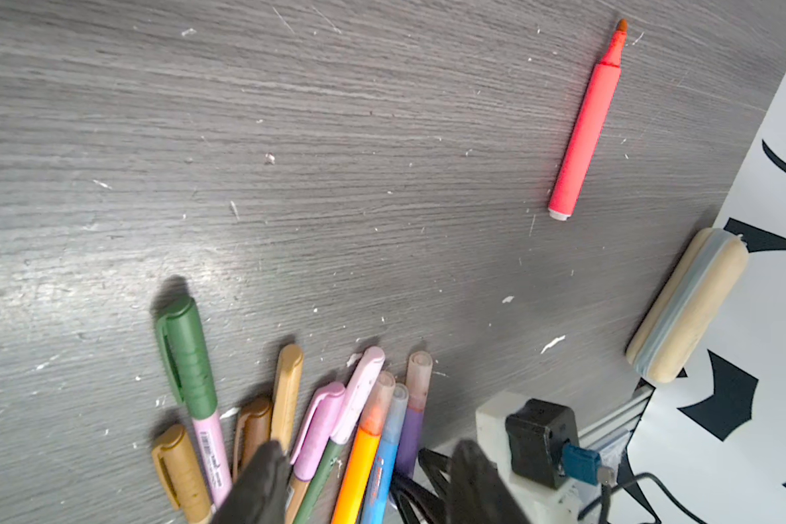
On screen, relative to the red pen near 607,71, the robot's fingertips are lower.
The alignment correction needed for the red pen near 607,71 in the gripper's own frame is 15.5cm to the right and 3.8cm up.
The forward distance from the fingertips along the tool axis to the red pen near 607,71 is 22.3cm.
